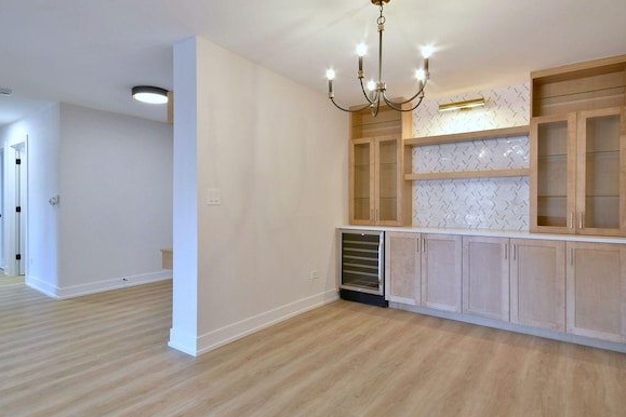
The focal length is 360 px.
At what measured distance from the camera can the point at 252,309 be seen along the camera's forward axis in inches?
133

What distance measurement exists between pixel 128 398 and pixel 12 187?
5.35 metres

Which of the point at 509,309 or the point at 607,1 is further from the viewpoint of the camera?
the point at 509,309

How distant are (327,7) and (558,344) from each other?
3326 millimetres

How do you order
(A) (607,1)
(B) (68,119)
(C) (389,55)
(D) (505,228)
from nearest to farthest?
(A) (607,1) → (C) (389,55) → (D) (505,228) → (B) (68,119)

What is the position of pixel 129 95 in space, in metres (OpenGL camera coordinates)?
(-2.25, 1.39, -4.38)

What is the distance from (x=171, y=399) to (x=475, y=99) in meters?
4.08

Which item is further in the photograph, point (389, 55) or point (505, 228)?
point (505, 228)

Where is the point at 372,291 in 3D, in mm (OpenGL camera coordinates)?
(712, -986, -4276)

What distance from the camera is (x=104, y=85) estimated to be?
401 centimetres

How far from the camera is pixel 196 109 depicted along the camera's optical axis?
284 centimetres

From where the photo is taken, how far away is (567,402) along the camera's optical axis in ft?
7.18

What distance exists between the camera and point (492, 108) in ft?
13.3

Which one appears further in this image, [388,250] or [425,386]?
[388,250]

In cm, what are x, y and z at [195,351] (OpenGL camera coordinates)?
(-93, -113, -286)

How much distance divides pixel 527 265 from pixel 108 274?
5.19m

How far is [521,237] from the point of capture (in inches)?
129

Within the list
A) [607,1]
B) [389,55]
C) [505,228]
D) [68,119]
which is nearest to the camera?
[607,1]

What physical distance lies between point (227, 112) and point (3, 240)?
591cm

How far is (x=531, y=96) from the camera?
3.54 m

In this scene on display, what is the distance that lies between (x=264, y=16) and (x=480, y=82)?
255 centimetres

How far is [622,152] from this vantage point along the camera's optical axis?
3037 millimetres

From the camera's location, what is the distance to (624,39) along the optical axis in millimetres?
2796
